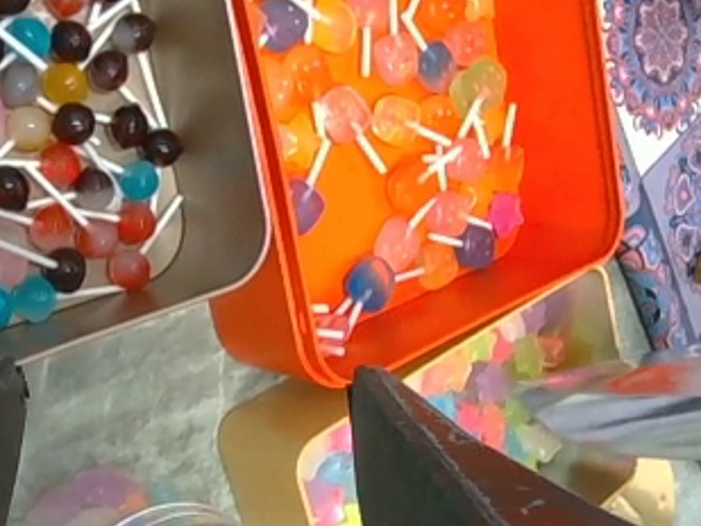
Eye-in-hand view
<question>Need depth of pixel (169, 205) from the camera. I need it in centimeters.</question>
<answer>31.9 centimeters</answer>
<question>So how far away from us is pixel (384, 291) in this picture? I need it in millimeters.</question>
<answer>384 millimeters</answer>
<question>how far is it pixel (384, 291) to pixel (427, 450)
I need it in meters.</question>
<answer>0.278 meters</answer>
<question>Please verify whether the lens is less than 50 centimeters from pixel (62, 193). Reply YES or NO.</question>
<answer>YES</answer>
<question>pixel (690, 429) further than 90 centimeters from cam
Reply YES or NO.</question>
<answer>NO</answer>
